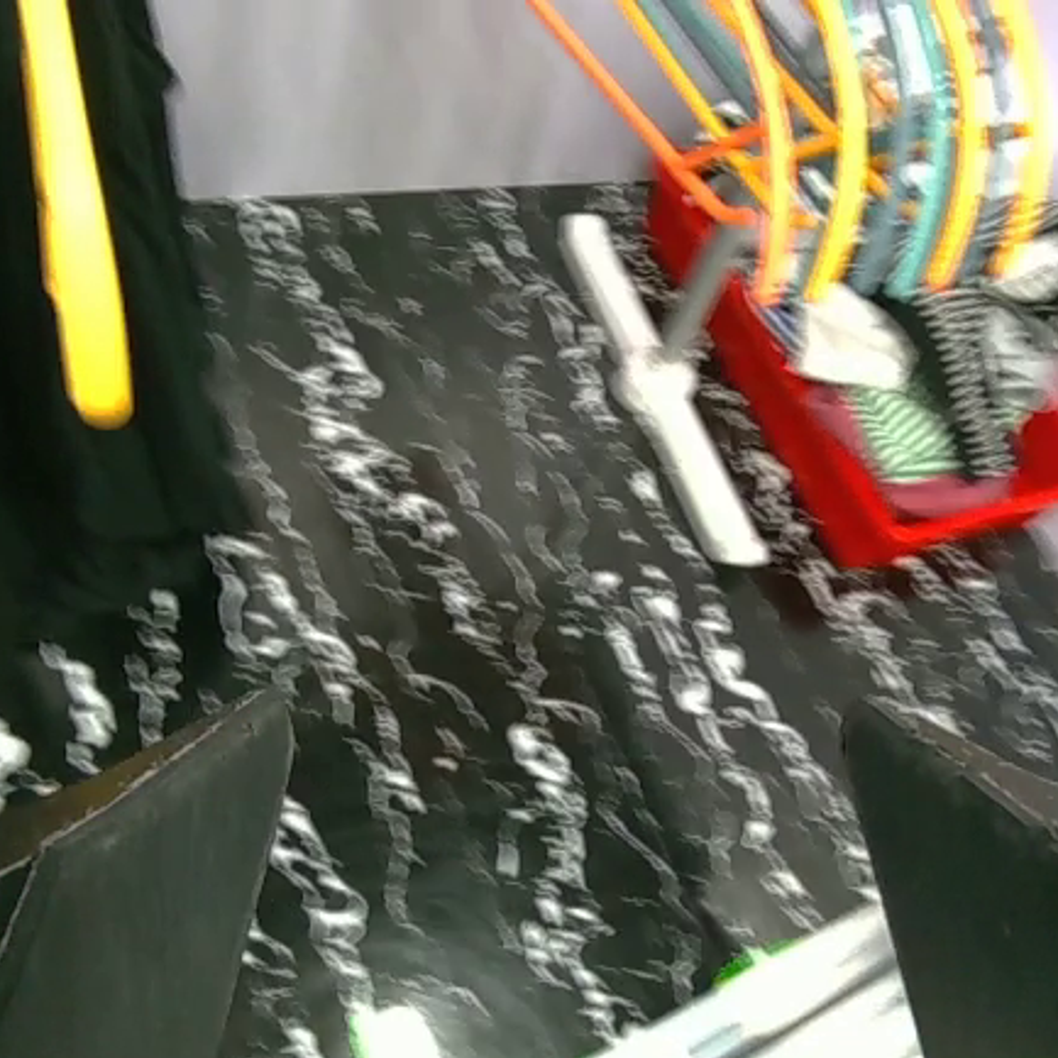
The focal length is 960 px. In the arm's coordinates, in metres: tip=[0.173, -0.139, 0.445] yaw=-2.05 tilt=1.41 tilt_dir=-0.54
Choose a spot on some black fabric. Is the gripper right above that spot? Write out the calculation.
Black fabric: at (120, 507)
Where the gripper would land: (320, 1024)
Gap right in the picture ≈ -0.143 m
Gap up in the picture ≈ 0.225 m
Picture right, in the arm's axes = (cos(yaw), sin(yaw)) = (cos(-2.05), sin(-2.05)) = (-0.461, -0.887)
Picture up, in the arm's axes = (-sin(yaw), cos(yaw)) = (0.887, -0.461)
Move = gap right * picture right + gap up * picture up = -0.143 * (-0.461, -0.887) + 0.225 * (0.887, -0.461) = (0.265, 0.023) m
Target = tip + move = (0.173, -0.139) + (0.265, 0.023) = (0.438, -0.116) m
Distance to move = sqrt(0.265^2 + 0.023^2) = 0.266 m
Lined up (within 0.02 m)? 0.266 >= 0.02, so no
